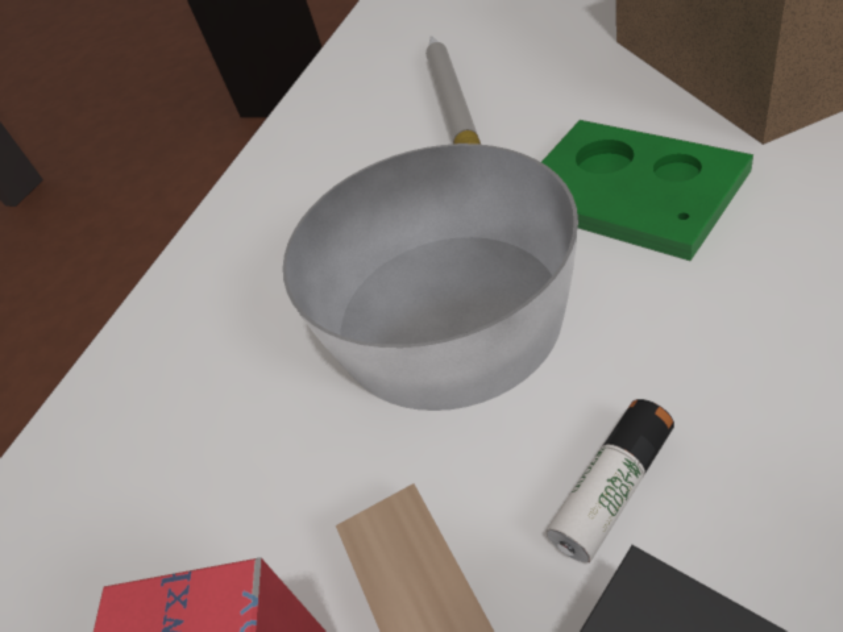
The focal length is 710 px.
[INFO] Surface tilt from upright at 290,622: 0 deg
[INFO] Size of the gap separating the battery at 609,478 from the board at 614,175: 74mm
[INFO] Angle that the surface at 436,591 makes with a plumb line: 90 deg
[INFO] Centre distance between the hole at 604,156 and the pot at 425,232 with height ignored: 101mm
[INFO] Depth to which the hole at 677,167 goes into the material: 5mm
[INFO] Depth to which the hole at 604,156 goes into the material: 7mm
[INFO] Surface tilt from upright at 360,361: 9 deg
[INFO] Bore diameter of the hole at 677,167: 19mm
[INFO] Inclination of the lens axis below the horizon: 46 deg
